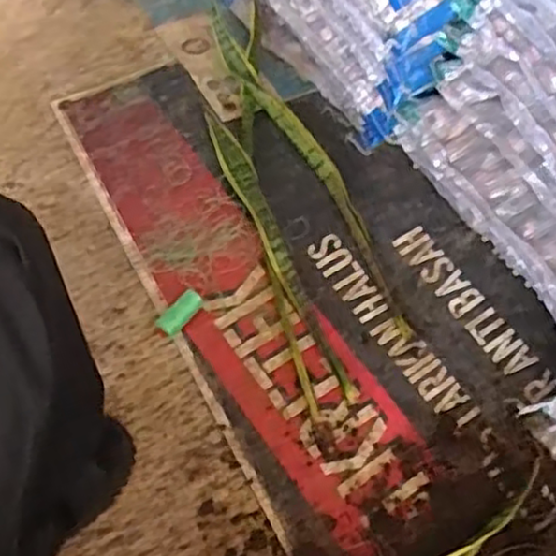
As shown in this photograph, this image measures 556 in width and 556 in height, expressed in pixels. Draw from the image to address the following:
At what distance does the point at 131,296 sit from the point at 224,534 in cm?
26.4

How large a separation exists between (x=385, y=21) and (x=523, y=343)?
1.183 feet

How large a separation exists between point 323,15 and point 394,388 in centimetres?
42.4

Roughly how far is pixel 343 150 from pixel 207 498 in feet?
1.391

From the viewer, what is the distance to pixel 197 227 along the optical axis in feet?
2.589

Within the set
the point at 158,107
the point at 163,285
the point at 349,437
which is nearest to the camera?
the point at 349,437

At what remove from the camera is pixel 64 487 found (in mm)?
560

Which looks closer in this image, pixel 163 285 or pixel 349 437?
pixel 349 437

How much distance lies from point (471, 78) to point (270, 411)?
39.4 centimetres

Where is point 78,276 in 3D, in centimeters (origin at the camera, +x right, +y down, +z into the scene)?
(-21.0, -0.1, 77.4)

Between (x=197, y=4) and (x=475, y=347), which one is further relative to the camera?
(x=197, y=4)

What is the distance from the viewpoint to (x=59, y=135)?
33.78 inches

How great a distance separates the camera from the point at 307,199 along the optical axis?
801mm

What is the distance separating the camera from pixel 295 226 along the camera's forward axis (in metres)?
0.779

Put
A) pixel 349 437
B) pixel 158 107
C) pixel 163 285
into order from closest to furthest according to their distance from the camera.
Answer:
pixel 349 437
pixel 163 285
pixel 158 107

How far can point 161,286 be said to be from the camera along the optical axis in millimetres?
766

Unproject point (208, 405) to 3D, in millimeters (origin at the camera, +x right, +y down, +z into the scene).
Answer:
(-68, 127, 706)

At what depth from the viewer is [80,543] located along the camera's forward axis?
64.7cm

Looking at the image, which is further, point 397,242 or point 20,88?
point 20,88

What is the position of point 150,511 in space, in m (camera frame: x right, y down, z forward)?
(-0.116, 0.215, 0.658)

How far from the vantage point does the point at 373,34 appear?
0.714 meters

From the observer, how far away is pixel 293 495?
2.174ft

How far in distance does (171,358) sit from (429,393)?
0.263 m
